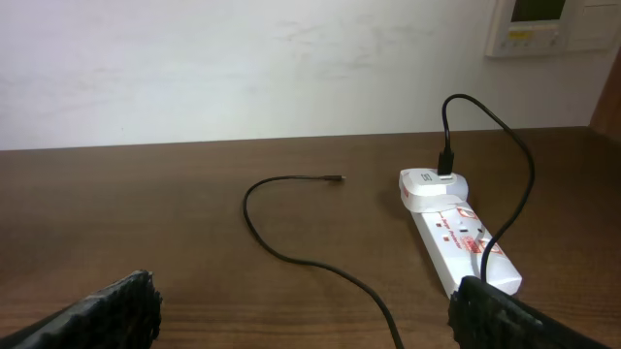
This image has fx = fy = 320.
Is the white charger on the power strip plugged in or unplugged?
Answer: Plugged in
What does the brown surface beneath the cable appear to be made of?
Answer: Wood
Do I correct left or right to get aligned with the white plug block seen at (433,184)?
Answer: right
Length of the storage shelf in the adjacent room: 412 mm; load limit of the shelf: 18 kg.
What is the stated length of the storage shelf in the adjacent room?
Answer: 412 mm
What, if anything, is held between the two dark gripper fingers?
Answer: Nothing
